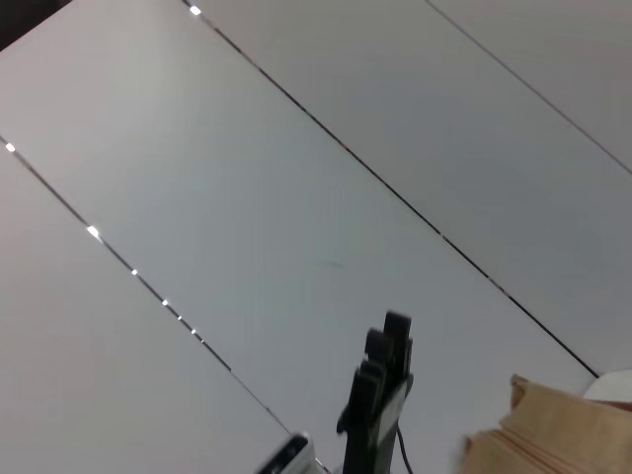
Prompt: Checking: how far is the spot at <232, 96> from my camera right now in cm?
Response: 104.8 centimetres.

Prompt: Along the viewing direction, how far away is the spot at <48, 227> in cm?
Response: 96.9 centimetres.

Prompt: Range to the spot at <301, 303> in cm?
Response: 96.2 centimetres.

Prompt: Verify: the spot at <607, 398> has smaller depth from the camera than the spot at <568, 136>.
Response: Yes.

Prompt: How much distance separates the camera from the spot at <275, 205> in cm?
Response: 100.2 centimetres.

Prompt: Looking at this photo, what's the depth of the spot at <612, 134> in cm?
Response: 103.5 centimetres.

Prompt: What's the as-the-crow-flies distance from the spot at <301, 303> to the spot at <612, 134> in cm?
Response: 60.6 centimetres.

